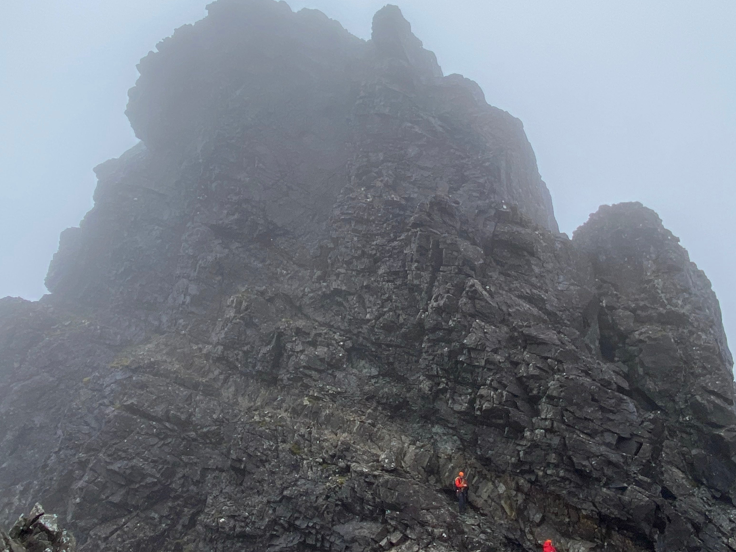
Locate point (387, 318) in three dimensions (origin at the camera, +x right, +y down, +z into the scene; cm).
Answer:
(196, 397, 4194)

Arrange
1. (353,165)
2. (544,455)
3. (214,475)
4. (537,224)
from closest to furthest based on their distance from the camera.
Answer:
1. (544,455)
2. (214,475)
3. (537,224)
4. (353,165)

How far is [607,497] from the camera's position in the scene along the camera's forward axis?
2981 centimetres

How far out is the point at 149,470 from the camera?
40370 mm

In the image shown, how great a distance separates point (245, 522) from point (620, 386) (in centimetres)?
3158

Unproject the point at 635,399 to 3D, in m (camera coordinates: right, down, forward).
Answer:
(22.52, 10.37, 36.10)

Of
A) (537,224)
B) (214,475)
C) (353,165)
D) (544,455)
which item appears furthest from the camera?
(353,165)

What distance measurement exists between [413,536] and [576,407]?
15.2 m

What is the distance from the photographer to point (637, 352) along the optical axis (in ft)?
122

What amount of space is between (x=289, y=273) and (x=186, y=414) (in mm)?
16907

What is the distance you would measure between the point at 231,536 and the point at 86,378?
87.7 feet

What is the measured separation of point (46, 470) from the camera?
44206 mm

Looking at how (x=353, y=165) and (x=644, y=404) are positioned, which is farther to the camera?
(x=353, y=165)

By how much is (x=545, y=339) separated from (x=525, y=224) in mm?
14918

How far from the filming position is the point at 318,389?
40.5 meters

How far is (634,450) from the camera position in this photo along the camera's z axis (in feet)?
103

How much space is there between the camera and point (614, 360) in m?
38.6

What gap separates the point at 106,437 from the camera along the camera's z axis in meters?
43.1

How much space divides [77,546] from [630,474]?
42.5 meters

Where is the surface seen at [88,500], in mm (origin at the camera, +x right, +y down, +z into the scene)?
(-22906, 18631, 40067)

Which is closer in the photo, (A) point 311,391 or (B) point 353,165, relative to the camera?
(A) point 311,391

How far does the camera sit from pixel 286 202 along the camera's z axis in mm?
56985

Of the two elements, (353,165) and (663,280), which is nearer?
(663,280)
